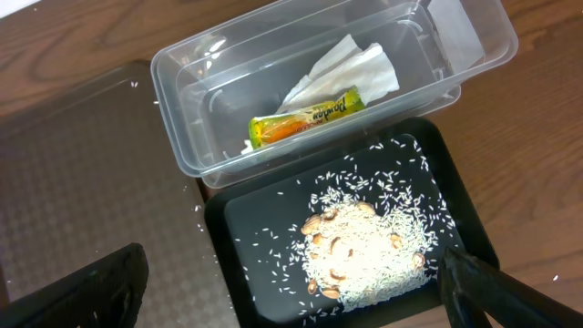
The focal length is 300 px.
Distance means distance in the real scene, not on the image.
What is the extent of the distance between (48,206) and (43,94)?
0.16 metres

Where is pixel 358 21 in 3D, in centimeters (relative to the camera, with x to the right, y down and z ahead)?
(8.4, -17.1, 35.6)

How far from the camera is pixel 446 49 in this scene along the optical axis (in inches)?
13.19

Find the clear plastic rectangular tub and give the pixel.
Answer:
[183, 101]

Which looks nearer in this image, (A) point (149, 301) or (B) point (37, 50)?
(A) point (149, 301)

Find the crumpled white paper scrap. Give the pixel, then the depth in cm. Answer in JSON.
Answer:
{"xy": [351, 67], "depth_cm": 33.9}

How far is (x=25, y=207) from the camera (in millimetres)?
389

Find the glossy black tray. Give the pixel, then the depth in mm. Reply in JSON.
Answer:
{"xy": [247, 229], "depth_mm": 353}

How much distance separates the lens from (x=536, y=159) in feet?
1.09

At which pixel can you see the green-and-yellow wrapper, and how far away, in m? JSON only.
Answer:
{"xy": [310, 117], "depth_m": 0.332}

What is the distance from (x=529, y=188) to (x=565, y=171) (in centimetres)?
4.3

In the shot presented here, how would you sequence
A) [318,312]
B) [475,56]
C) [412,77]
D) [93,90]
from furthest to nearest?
[93,90]
[412,77]
[318,312]
[475,56]

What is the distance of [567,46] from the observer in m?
0.34

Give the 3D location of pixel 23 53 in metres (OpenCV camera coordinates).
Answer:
(-0.380, -0.156, 0.419)

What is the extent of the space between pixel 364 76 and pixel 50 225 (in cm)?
44.0

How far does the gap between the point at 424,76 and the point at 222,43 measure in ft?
0.78

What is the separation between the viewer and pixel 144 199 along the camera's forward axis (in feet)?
1.23

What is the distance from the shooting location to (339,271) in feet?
1.09

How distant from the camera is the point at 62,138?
396mm

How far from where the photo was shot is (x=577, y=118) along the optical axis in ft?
1.10

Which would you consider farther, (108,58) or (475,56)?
(108,58)
